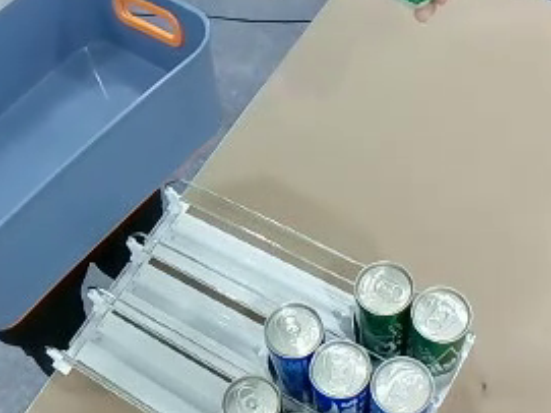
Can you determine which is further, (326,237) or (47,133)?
(326,237)

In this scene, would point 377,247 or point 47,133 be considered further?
point 377,247

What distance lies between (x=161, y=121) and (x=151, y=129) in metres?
0.010

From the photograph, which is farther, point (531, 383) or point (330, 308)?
point (330, 308)

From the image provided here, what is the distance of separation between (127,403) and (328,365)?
0.845 ft

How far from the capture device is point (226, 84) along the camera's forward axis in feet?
7.171

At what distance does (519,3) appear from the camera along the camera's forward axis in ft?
3.202

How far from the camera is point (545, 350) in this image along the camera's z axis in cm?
71.8

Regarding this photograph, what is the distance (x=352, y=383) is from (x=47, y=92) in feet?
1.246

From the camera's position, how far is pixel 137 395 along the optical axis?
73.3cm

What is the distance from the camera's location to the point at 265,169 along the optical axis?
2.850 ft

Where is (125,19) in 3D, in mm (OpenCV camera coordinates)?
(-132, -170, 634)

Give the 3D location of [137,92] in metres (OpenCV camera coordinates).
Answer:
(-0.122, -0.104, 0.645)

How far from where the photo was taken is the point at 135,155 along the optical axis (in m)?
0.536

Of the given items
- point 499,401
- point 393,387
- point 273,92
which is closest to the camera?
point 393,387

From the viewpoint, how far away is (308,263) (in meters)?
0.795

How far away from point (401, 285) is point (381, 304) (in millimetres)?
25

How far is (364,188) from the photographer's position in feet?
2.755

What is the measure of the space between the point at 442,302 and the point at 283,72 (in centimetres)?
44.2

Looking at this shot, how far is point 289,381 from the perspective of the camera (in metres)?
0.630

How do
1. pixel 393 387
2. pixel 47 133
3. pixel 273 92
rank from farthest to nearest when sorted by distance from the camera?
pixel 273 92
pixel 47 133
pixel 393 387

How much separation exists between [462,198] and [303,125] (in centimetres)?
21.3

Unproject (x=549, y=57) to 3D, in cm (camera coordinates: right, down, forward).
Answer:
(36.4, -20.3, 91.8)
